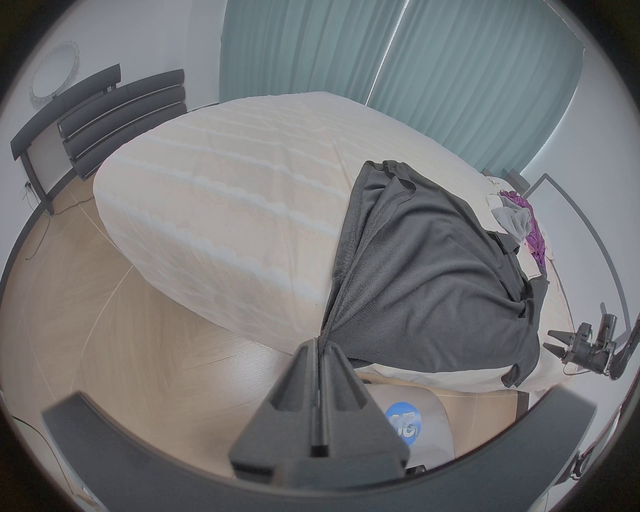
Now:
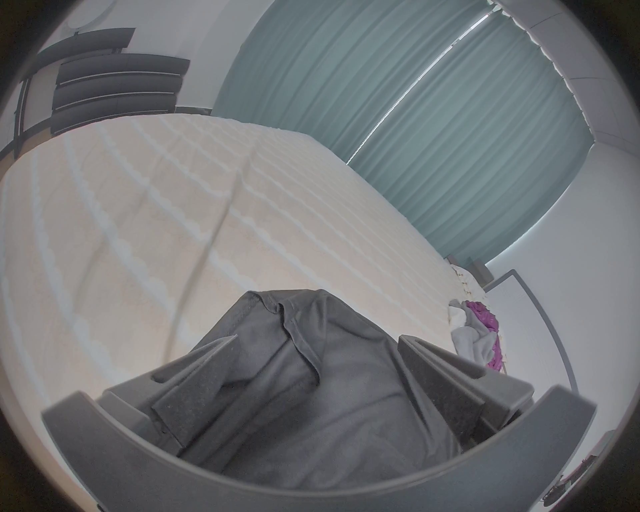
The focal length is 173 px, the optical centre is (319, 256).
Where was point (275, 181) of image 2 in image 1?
[338, 123]
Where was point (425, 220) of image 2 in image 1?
[453, 140]
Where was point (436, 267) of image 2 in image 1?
[470, 174]
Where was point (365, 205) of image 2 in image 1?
[397, 132]
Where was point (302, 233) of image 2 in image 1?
[372, 145]
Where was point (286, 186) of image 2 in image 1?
[346, 125]
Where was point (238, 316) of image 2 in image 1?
[370, 168]
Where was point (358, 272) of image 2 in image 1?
[412, 163]
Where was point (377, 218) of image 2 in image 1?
[410, 139]
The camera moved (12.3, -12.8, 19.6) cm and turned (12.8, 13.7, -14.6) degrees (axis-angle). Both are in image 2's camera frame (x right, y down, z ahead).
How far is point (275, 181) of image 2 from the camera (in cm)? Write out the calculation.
Match in image 1: (338, 123)
Lens distortion: too large to triangulate
Depth ≈ 34.9 cm
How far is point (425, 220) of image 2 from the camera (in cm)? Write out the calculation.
Match in image 1: (453, 140)
Lens distortion: too large to triangulate
Depth ≈ 138.2 cm
